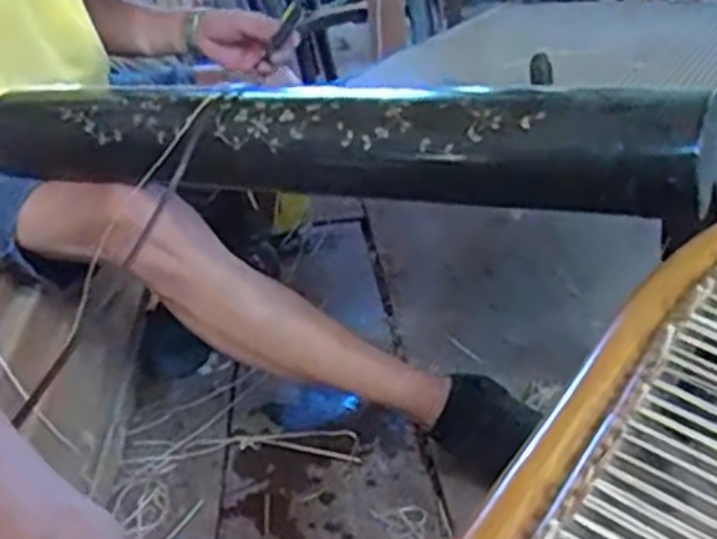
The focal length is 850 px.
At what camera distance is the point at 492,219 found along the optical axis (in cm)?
182.4

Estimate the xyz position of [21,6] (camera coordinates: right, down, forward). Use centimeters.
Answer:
(-41.8, -32.6, 108.8)

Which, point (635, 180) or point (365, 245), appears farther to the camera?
point (365, 245)

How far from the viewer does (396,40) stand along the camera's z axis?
2.824 meters

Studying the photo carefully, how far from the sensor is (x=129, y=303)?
1.386 meters

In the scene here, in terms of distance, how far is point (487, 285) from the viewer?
5.438 ft

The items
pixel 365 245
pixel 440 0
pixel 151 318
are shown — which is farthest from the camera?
pixel 440 0

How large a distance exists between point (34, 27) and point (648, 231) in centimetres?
105.4

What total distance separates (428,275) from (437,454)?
25.51 inches

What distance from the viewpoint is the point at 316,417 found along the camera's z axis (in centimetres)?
123.8

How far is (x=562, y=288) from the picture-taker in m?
1.577

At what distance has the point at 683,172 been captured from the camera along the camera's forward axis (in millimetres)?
606

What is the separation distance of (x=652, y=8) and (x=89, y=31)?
165.4 centimetres

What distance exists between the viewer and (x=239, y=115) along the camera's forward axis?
2.656ft

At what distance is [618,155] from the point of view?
639mm

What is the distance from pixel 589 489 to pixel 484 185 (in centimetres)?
35.6

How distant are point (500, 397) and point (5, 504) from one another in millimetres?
819

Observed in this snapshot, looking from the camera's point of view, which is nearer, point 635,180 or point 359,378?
point 635,180

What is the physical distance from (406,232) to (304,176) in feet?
3.560

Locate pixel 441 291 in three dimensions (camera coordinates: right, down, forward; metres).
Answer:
(0.162, 0.043, 1.658)

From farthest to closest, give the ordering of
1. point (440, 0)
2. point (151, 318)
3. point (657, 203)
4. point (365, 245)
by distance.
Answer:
point (440, 0) > point (365, 245) > point (151, 318) > point (657, 203)

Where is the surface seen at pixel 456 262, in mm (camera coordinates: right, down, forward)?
(203, -15, 1757)

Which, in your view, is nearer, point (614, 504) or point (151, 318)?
point (614, 504)
